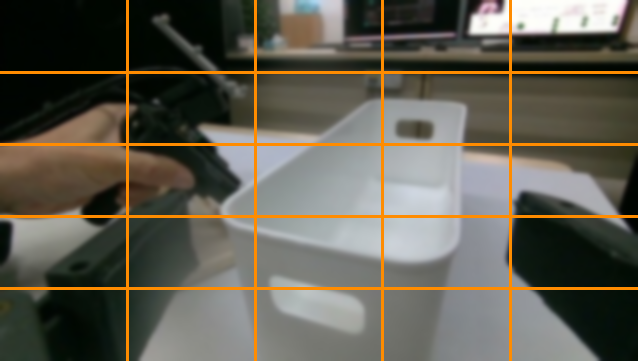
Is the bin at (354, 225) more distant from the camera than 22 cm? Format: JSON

{"value": true}

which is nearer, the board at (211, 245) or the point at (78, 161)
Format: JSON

{"value": "point at (78, 161)"}

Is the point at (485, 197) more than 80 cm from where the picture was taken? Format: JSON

{"value": false}

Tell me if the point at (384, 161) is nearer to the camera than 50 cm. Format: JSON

{"value": true}

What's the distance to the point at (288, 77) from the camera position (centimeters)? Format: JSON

{"value_cm": 168.7}

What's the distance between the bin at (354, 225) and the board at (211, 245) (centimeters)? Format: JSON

{"value_cm": 12.8}

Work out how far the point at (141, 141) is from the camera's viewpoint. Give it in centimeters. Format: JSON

{"value_cm": 23.0}

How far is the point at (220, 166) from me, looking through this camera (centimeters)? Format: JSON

{"value_cm": 29.0}

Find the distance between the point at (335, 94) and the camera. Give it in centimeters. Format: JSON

{"value_cm": 161.8}

